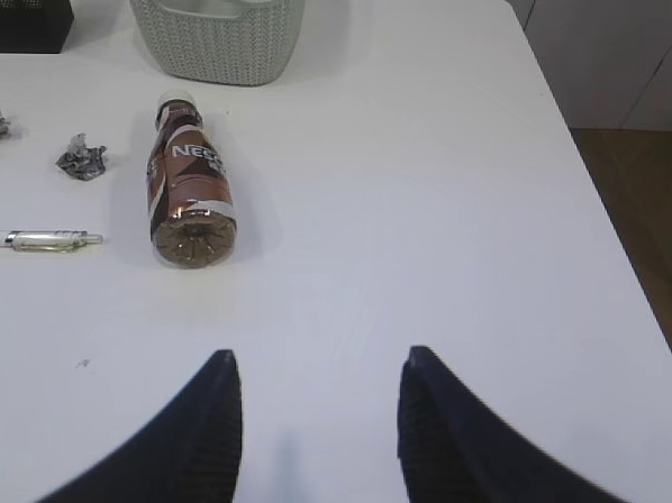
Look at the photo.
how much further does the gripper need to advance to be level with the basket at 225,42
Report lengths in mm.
421 mm
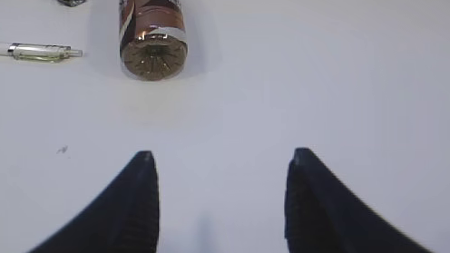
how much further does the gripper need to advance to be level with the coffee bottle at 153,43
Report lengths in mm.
244 mm
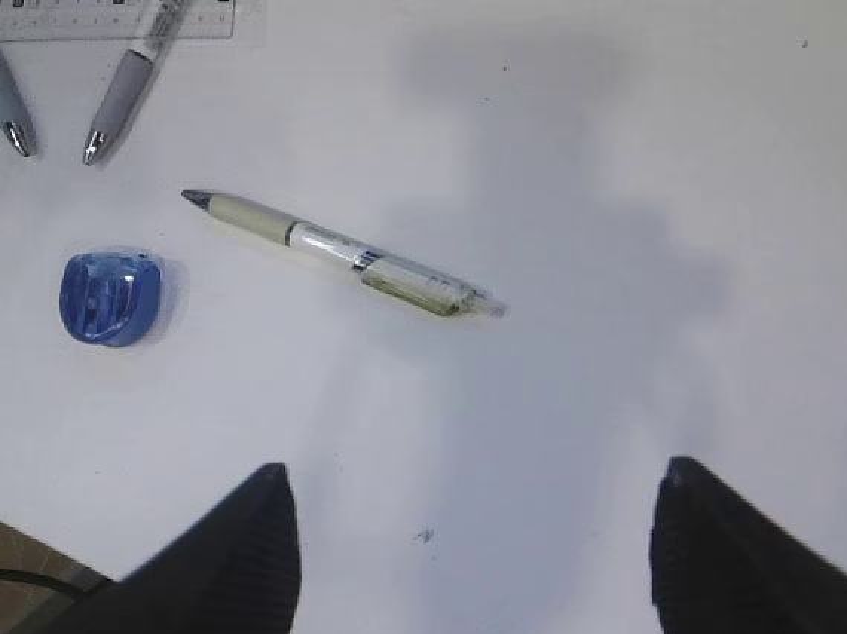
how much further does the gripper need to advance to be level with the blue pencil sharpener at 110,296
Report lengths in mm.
195 mm
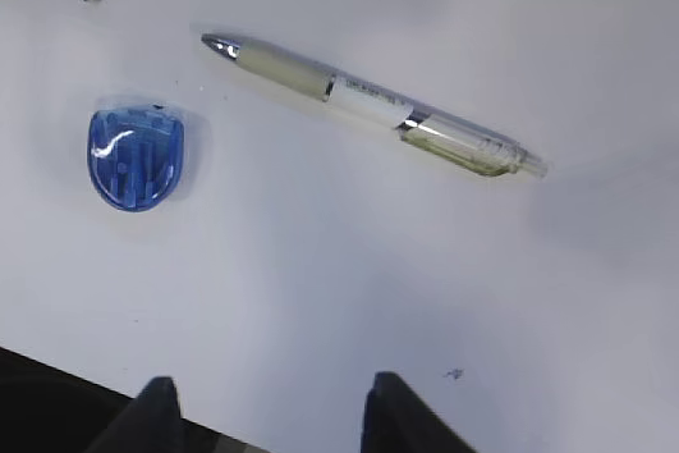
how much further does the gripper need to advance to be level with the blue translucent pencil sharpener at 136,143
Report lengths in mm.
152 mm
